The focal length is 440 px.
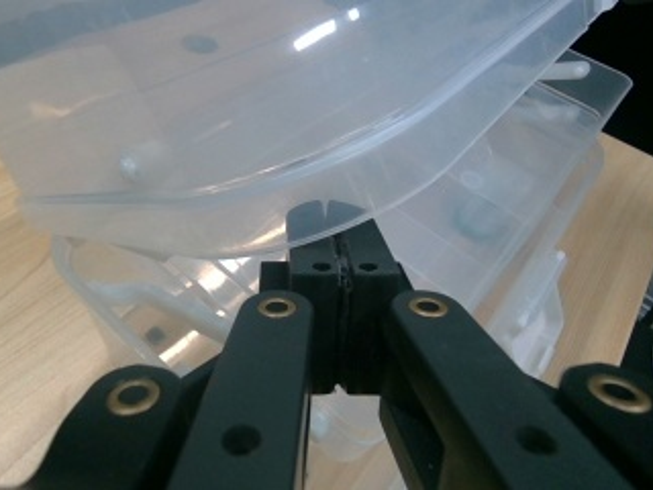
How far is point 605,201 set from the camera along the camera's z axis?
0.456 m

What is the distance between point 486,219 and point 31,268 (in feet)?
1.130

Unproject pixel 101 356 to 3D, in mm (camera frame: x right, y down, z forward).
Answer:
(-139, 69, 261)

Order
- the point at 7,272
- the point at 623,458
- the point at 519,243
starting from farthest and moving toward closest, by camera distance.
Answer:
the point at 519,243 → the point at 7,272 → the point at 623,458

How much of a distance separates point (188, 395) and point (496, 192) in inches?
14.66

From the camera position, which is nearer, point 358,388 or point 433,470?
point 433,470

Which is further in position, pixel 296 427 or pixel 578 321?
pixel 578 321

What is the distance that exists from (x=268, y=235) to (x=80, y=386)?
0.214 m

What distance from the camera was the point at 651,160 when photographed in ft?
1.715

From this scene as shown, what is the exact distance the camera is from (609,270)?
395 mm

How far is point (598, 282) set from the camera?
0.383 meters

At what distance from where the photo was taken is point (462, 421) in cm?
5.4

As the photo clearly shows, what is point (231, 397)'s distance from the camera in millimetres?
57

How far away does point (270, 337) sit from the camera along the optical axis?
0.069 metres

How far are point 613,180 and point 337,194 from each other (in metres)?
0.484

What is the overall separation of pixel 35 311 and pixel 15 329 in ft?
0.052

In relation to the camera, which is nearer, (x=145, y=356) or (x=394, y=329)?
(x=394, y=329)

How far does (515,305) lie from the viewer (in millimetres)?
224

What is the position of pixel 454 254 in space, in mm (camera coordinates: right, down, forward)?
(96, 7, 343)

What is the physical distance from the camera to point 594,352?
337 mm

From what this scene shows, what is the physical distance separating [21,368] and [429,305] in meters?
0.268

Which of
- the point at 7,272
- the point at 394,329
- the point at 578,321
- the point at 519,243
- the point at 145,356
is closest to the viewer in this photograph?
the point at 394,329

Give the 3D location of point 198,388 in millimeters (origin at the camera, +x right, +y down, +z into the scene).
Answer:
(-19, 21, 64)
